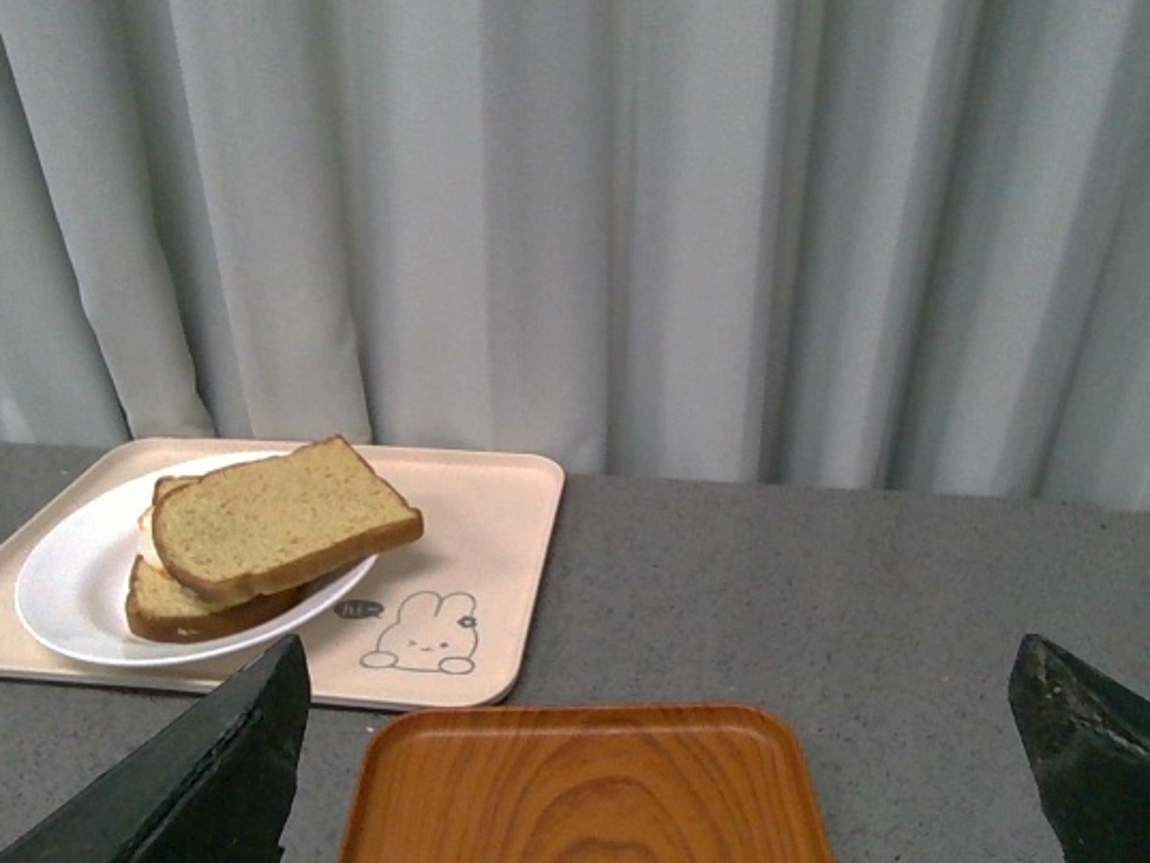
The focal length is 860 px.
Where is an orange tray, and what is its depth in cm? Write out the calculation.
Pixel: (525, 838)
Edges: (345, 836), (823, 836)
Span in the image = 823 − 345 = 478 px
Real span ≈ 22.5 cm
Distance = focal length × real span ÷ span in the image = 860 × 22.5 ÷ 478 = 40.5 cm
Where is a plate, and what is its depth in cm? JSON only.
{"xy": [73, 577], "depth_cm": 57.7}
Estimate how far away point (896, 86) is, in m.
0.545
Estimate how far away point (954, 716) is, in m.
0.470
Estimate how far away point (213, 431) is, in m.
0.738
